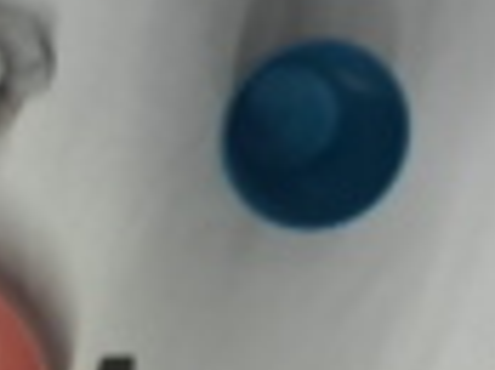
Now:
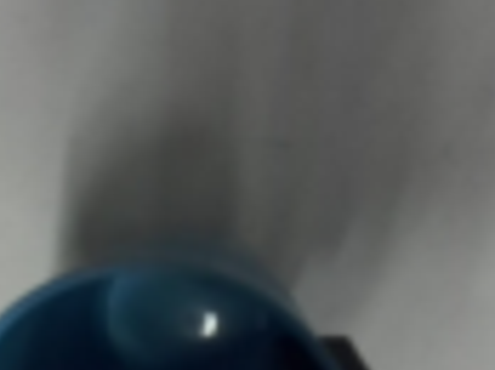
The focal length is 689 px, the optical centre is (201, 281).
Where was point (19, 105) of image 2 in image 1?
[197, 7]
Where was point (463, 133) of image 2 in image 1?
[449, 33]
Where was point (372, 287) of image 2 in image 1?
hidden
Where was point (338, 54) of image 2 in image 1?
out of view
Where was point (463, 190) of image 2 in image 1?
[448, 68]
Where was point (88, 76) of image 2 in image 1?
out of view
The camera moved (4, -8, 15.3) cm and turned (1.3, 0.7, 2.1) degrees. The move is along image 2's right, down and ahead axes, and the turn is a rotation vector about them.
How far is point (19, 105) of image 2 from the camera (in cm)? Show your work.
Match in image 1: (197, 7)
Lens distortion: small
With the camera's turn undone = (197, 7) rotated by (-1.3, -0.7, -2.1) degrees = (179, 25)
Disparity in x = 179 - 19 = 160 px
Pixels from centre = 179 - 201 = -22 px
Depth = (focal length * move right - pixels from centre * move ahead) / disparity = (689 * 4 - (-22) * 15.3) / 160 = (2756 - (-336.6)) / 160 = 3092.6 / 160 = 19.3 cm
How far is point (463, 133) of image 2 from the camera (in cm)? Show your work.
Match in image 1: (449, 33)
Lens distortion: small
With the camera's turn undone = (449, 33) rotated by (-1.3, -0.7, -2.1) degrees = (429, 43)
Disparity in y = 43 - 133 = -90 px
Pixels from centre = 43 - 281 = -238 px
Depth = (focal length * move down - pixels from centre * move ahead) / disparity = (689 * (-8) - (-238) * 15.3) / (-90) = (-5512 - (-3641.4)) / (-90) = -1870.6 / (-90) = 20.8 cm
